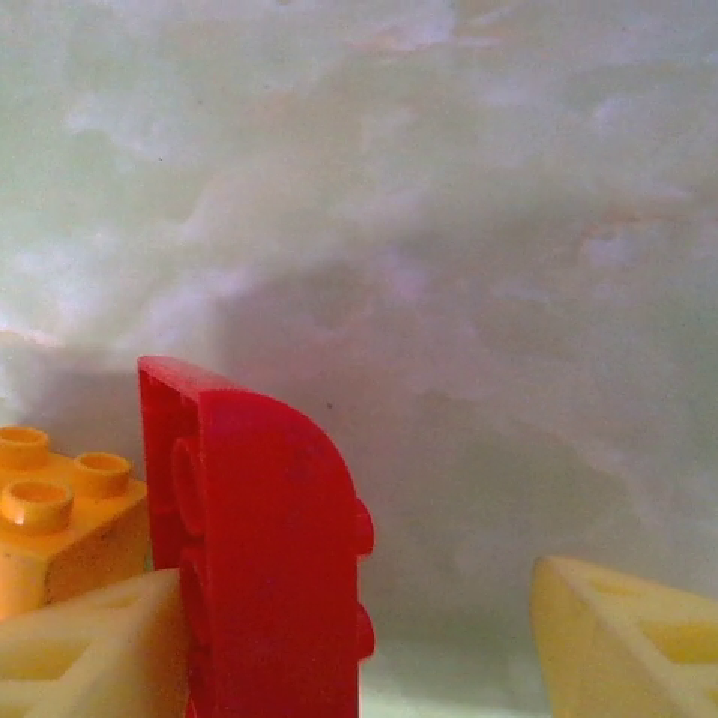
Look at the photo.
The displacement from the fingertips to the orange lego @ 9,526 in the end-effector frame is 0.047 m to the left, 0.020 m up and 0.008 m back.
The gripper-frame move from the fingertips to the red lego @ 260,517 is 0.012 m to the left, 0.031 m up and 0.019 m back.
